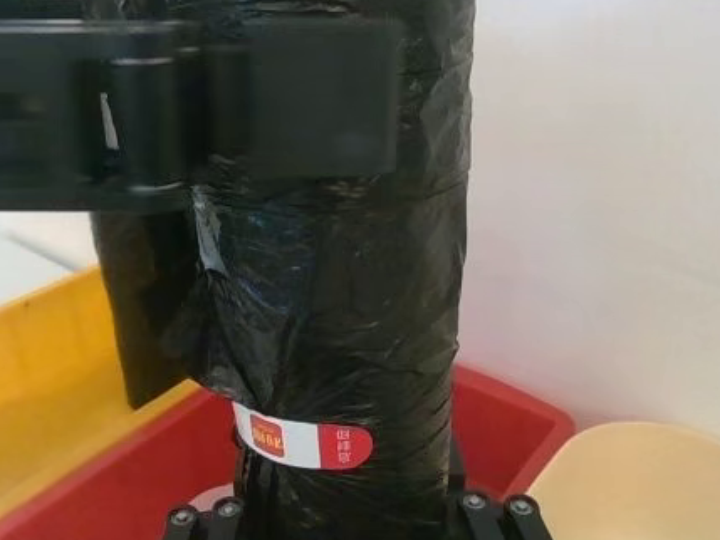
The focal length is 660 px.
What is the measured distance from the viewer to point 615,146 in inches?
12.93

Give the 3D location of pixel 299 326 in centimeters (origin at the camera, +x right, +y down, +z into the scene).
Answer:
(-1.0, 0.9, 10.4)

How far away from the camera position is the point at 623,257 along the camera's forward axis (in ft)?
1.131

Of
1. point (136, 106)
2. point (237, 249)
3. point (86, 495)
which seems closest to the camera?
point (136, 106)

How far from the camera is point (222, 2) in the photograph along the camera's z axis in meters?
0.089

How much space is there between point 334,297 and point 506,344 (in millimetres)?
318

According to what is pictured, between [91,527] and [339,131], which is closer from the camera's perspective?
[339,131]

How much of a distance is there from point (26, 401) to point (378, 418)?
1.345 ft

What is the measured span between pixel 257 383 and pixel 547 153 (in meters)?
0.276

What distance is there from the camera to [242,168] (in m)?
0.089

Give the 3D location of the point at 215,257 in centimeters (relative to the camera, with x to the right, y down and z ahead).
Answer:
(-2.3, -0.2, 10.5)

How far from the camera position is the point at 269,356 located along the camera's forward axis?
10.8cm

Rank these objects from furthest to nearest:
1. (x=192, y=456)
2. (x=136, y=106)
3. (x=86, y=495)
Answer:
(x=192, y=456)
(x=86, y=495)
(x=136, y=106)

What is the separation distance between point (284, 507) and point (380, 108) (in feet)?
0.264

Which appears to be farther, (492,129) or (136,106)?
(492,129)

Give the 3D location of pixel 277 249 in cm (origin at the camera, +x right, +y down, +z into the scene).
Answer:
(-1.2, -0.3, 9.9)

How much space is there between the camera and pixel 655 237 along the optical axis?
332 mm

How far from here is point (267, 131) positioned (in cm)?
8.6

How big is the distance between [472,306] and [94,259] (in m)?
0.367

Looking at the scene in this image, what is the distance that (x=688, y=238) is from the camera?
322 mm

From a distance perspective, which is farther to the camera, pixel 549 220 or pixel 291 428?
pixel 549 220

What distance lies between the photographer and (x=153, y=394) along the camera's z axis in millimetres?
412

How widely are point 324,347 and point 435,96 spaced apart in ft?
0.138
